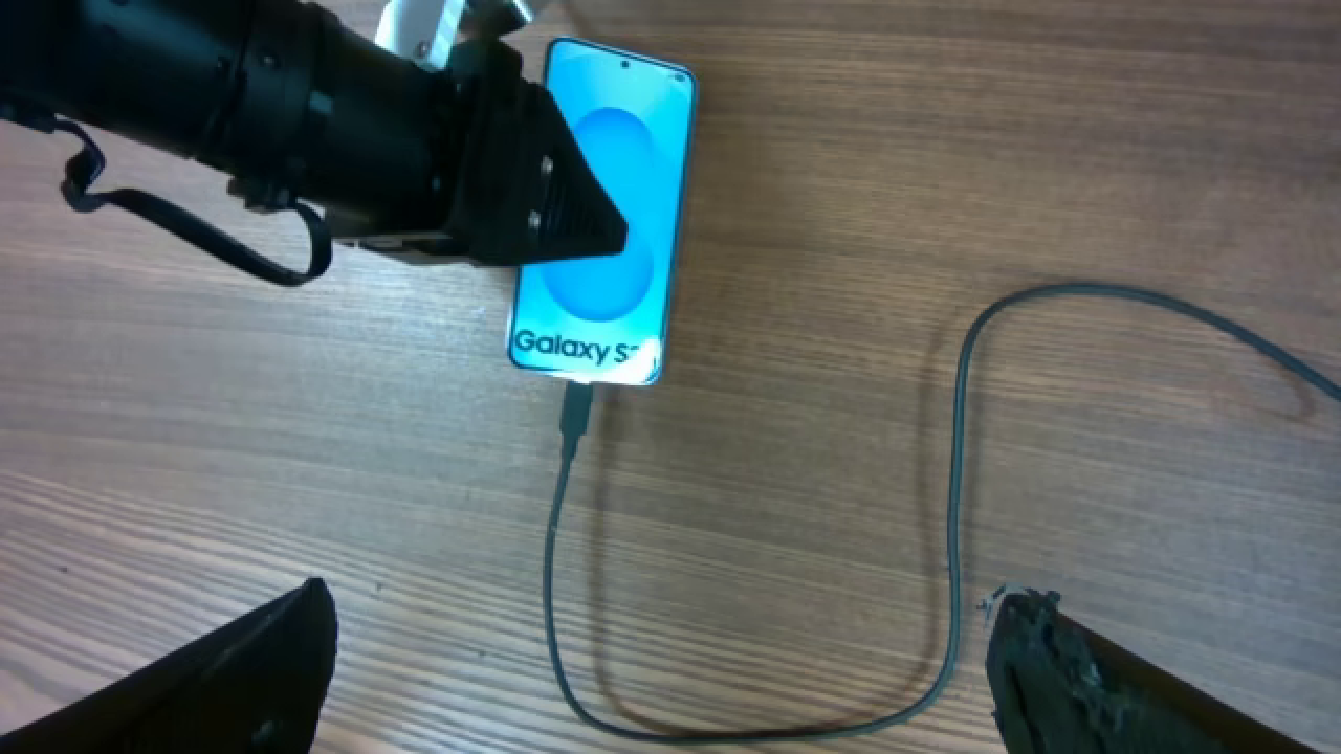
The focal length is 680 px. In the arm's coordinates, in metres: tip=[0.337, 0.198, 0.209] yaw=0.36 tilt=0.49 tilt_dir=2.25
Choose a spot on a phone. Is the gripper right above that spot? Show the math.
Phone: at (594, 302)
Where the gripper would land: (745, 469)
Error right in the picture ~ -0.068 m
Error up in the picture ~ 0.076 m
Picture right, in the arm's axes = (cos(yaw), sin(yaw)) = (cos(0.36), sin(0.36)) = (0.936, 0.352)
Picture up, in the arm's axes = (-sin(yaw), cos(yaw)) = (-0.352, 0.936)
Move = error right * picture right + error up * picture up = -0.068 * (0.936, 0.352) + 0.076 * (-0.352, 0.936) = (-0.090, 0.047) m
Target = tip + move = (0.337, 0.198) + (-0.090, 0.047) = (0.247, 0.245) m
Distance to move = sqrt((-0.090)**2 + 0.047**2) = 0.102 m
Lined up (within 0.02 m)? 0.102 >= 0.02, so no
